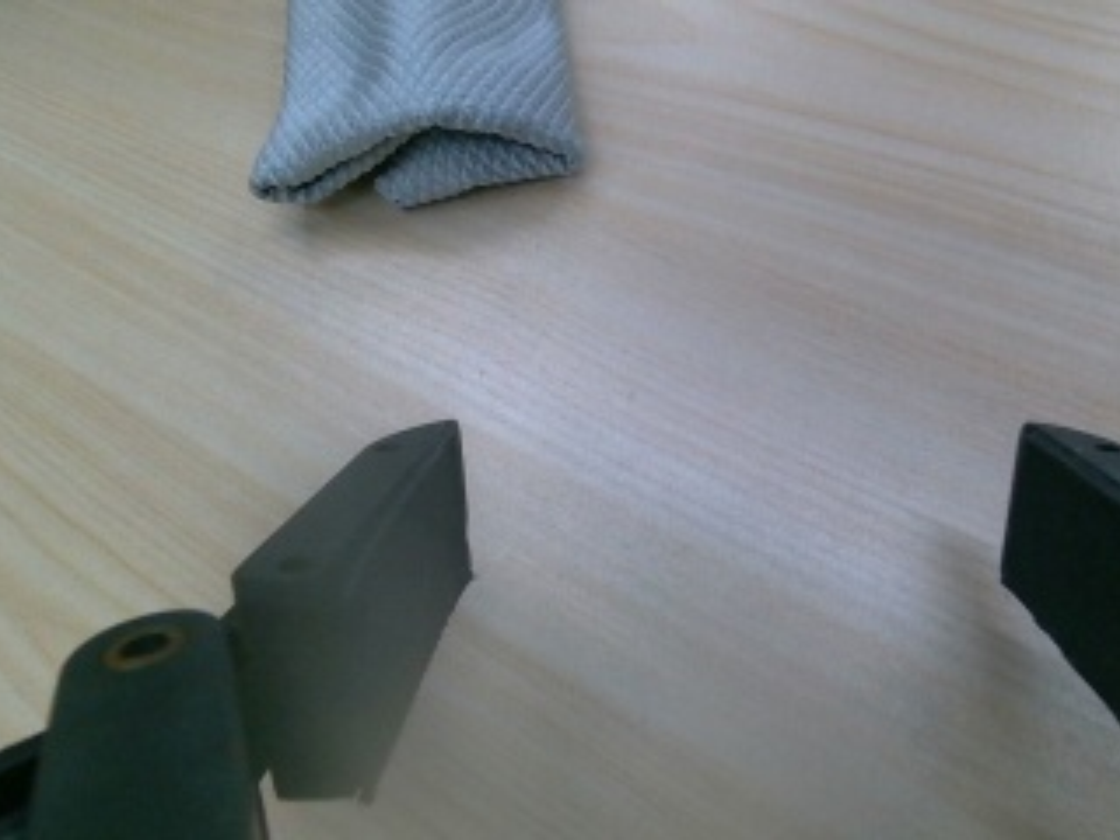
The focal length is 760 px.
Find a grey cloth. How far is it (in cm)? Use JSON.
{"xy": [428, 103], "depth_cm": 14.1}
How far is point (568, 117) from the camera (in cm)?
15.6
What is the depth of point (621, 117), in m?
0.17
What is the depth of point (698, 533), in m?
0.13
